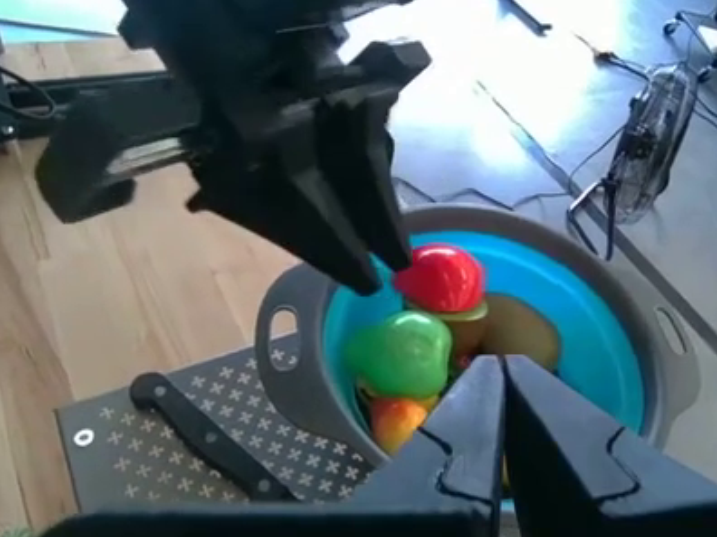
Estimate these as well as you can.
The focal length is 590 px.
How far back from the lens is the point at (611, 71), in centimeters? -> 290.2 cm
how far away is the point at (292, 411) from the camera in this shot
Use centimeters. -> 26.6 cm
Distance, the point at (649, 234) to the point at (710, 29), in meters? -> 1.870 m
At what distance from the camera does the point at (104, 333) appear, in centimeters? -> 52.8 cm
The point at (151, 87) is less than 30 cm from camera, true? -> yes
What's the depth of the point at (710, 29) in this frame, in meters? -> 3.104 m
